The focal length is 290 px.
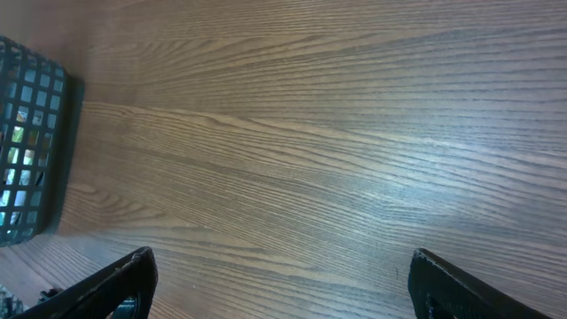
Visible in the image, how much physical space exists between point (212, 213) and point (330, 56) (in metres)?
0.264

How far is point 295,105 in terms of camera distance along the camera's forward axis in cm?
37.2

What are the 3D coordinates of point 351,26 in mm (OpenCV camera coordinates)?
(88, -164, 356)

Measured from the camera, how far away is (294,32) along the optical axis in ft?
1.282

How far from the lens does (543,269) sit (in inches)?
9.52

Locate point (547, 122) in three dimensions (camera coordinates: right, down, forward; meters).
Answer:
(0.240, -0.032, 0.256)

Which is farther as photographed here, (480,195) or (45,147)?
(45,147)

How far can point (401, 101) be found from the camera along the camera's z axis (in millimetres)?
315

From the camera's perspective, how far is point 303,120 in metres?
0.364

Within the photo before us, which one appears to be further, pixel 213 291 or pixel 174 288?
pixel 174 288

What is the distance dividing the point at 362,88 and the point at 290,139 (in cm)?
10.7

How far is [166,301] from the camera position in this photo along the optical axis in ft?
1.370

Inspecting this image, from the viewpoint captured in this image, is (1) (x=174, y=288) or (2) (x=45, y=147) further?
(2) (x=45, y=147)

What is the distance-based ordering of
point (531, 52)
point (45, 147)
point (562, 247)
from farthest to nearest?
point (45, 147) > point (531, 52) > point (562, 247)

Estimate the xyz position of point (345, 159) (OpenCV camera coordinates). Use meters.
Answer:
(0.074, 0.001, 0.333)

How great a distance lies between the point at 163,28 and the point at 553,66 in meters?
0.548

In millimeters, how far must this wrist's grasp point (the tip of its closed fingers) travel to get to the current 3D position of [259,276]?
288

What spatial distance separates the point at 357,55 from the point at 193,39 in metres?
0.282

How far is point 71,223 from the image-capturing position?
550 millimetres

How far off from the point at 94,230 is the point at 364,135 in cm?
49.9

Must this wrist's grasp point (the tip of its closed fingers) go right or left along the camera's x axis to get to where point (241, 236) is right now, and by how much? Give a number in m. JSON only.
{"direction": "left", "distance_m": 0.052}

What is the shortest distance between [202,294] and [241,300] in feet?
0.209

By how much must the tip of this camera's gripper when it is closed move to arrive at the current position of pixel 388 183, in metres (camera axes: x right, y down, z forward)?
(0.116, -0.007, 0.213)

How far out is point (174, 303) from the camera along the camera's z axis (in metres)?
0.410

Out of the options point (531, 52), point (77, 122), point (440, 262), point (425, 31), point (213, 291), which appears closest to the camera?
point (440, 262)

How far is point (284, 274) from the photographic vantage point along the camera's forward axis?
1.127 feet

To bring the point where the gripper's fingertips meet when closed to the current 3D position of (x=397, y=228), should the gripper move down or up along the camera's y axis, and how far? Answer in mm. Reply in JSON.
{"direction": "down", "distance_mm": 38}
